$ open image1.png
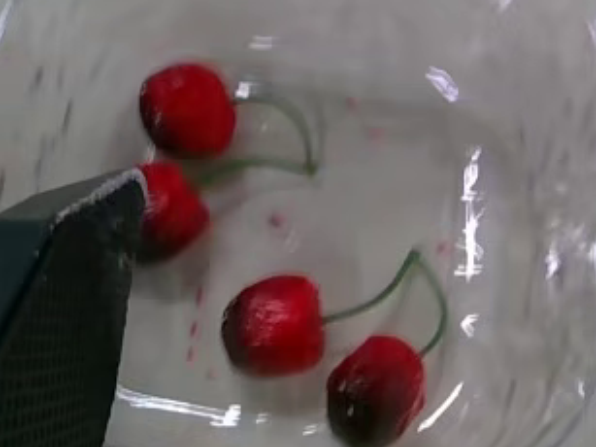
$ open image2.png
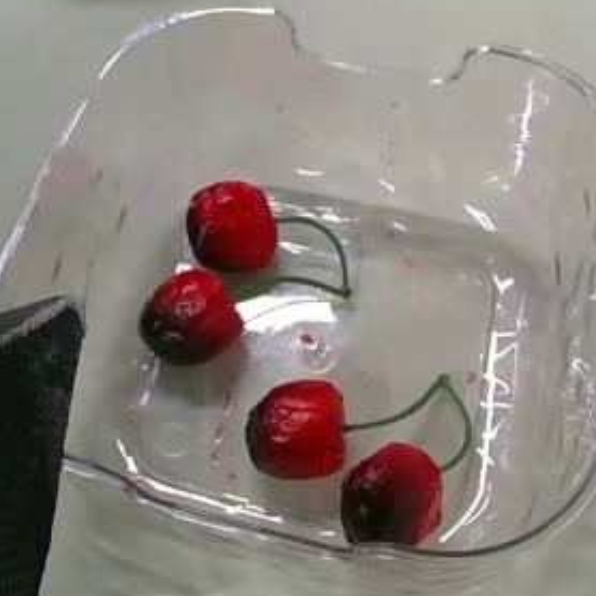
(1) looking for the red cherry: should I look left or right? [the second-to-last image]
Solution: left
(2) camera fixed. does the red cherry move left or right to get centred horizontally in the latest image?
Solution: right
